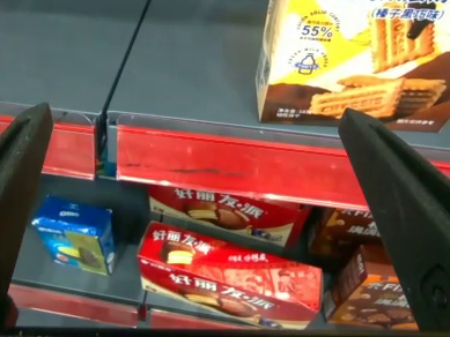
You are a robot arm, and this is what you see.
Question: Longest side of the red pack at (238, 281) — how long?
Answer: About 242 millimetres, I think.

